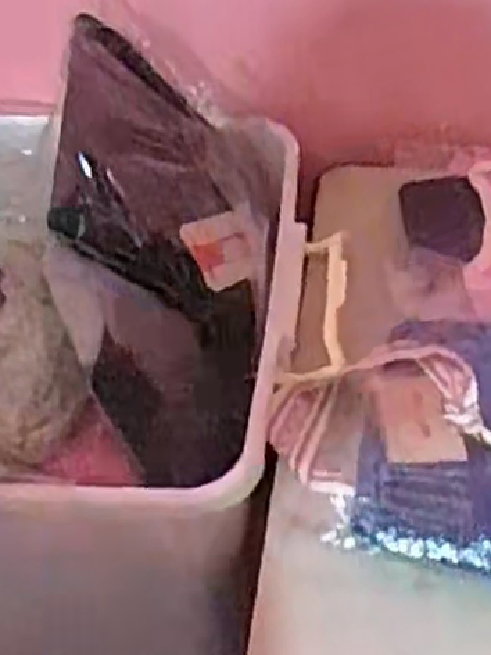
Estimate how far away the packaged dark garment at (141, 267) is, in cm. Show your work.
Endpoints: (79, 16), (197, 486)
Actual size ≈ 32.4 cm
Apparent size = sqrt((197 - 79)^2 + (486 - 16)^2) = 485 px
Focal length ≈ 1050 px
Distance from the camera = focal length * actual size / apparent size = 1050 * 32.4 / 485 = 70.1 cm
